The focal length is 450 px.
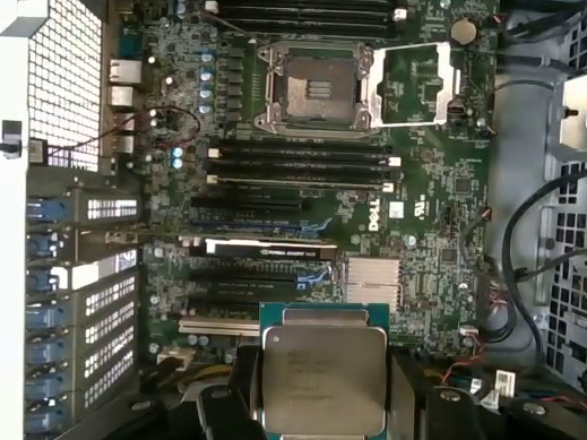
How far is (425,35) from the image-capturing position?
1.200 feet

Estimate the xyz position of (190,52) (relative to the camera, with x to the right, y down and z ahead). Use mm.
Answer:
(-84, -137, 365)

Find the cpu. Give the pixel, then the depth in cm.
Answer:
(324, 374), 15.4 cm

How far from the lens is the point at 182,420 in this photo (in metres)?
0.106

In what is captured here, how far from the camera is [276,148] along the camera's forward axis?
36.6 centimetres

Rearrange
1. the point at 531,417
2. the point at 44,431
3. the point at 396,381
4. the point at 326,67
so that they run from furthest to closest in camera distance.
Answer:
the point at 326,67, the point at 44,431, the point at 396,381, the point at 531,417

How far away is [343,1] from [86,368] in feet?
1.088

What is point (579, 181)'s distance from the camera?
353 millimetres

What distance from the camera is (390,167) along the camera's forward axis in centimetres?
36.0

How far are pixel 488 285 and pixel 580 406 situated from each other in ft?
0.345

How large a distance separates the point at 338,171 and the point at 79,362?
233 mm

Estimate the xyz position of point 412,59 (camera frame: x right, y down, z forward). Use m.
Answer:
(0.097, -0.131, 0.366)

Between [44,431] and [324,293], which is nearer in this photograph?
[44,431]

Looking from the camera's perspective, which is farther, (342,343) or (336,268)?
(336,268)

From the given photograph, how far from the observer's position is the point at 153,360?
374 millimetres

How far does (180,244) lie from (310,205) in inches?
4.45

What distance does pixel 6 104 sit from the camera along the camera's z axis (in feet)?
0.713

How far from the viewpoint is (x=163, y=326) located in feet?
1.227
